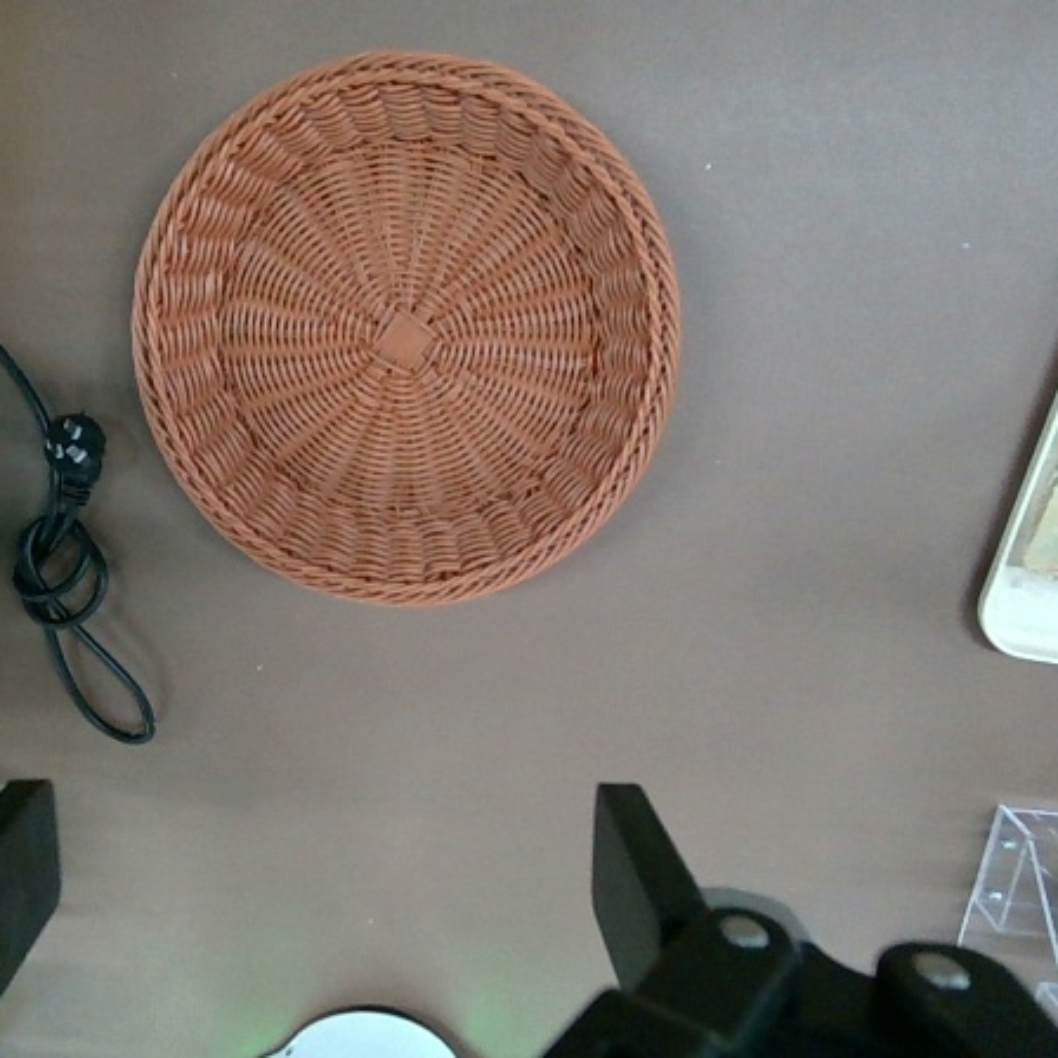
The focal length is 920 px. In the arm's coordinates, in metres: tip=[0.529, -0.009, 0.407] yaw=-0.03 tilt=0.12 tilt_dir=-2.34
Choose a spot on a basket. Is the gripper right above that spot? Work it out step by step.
Basket: pixel (407, 324)
Going straight down, the gripper lands at: (429, 425)
Error right in the image ≈ -0.012 m
Error up in the image ≈ 0.059 m
Image right, in the arm's axes = (cos(yaw), sin(yaw)) = (cos(-0.03), sin(-0.03)) = (1.000, -0.030)
Image up, in the arm's axes = (-sin(yaw), cos(yaw)) = (0.030, 1.000)
Move = error right × image right + error up × image up = -0.012 × (1.000, -0.030) + 0.059 × (0.030, 1.000) = (-0.010, 0.059) m
Goal = tip + move = (0.529, -0.009) + (-0.010, 0.059) = (0.519, 0.050) m
Length of the move = √((-0.010)² + 0.059²) = 0.060 m
Lined up (within 0.02 m)? 0.060 ≥ 0.02, so no
